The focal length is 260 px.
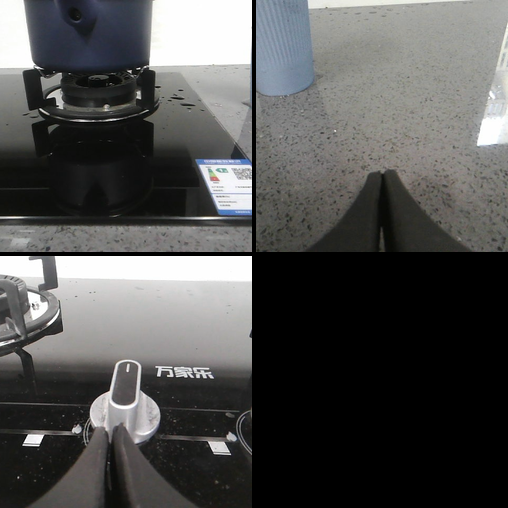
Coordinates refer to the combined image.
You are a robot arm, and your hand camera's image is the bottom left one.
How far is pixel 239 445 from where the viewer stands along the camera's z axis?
0.163m

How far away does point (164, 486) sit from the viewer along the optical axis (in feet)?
0.239

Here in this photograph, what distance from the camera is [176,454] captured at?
15.6 cm

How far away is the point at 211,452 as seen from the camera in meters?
0.158

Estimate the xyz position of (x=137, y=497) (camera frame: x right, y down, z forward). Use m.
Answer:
(0.003, 0.029, 0.066)

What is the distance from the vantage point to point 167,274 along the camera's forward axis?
538mm

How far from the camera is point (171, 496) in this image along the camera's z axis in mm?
68

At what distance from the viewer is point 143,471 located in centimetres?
7.9

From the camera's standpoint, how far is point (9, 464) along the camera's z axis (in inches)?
5.74

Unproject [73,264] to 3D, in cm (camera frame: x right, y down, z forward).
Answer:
(-11.0, -24.5, 52.7)

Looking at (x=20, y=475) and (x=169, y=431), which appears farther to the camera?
(x=169, y=431)

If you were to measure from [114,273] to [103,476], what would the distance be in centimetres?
52.6

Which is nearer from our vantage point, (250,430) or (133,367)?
(133,367)

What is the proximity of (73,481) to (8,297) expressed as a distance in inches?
8.03

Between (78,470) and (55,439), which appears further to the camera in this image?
(55,439)

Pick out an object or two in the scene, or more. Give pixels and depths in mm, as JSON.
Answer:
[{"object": "silver control knob", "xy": [125, 400], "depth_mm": 129}]

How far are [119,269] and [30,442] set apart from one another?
1.526 ft
